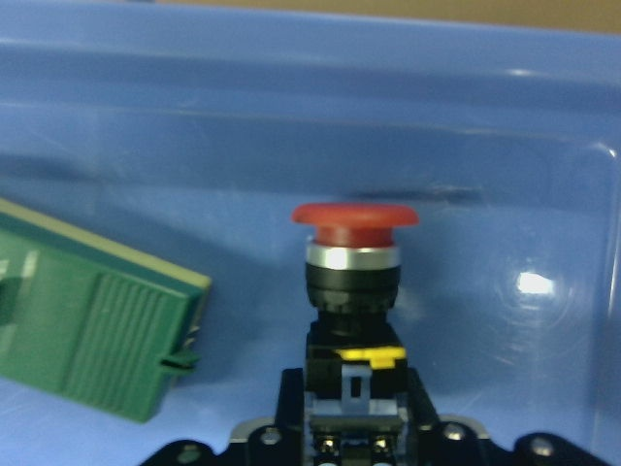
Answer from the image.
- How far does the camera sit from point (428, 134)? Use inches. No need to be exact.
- 6 inches
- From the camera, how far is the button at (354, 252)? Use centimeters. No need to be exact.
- 12 centimeters
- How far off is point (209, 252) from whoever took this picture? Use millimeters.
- 158 millimeters
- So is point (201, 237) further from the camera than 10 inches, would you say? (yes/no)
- No
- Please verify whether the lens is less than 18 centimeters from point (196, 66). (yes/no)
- Yes
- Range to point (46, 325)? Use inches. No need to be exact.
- 5 inches
